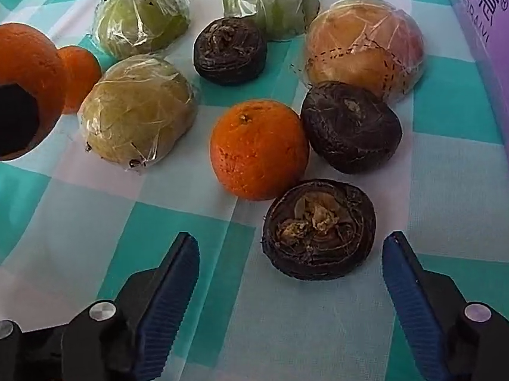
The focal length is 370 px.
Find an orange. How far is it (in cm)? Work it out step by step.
Pixel: (257, 142)
Edges: (243, 102), (274, 197)
Apparent span = √((274 - 243)² + (197 - 102)²) = 100 px
Real span ≈ 3.6 cm
Depth = focal length · real span / apparent span = 370 · 3.6 / 100 = 13.3 cm
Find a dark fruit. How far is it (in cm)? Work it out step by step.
Pixel: (319, 228)
Edges: (263, 229), (375, 229)
Apparent span = 375 - 263 = 112 px
Real span ≈ 3.7 cm
Depth = focal length · real span / apparent span = 370 · 3.7 / 112 = 12.2 cm
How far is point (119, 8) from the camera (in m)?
0.188
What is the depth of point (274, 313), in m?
0.119
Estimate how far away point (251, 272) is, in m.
0.129
